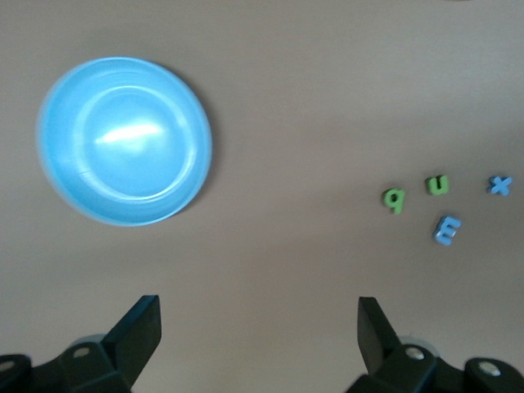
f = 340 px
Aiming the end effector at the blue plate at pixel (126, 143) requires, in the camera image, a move up.
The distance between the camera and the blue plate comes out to 16.4 inches.
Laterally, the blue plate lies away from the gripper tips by 7.1 inches to the left.
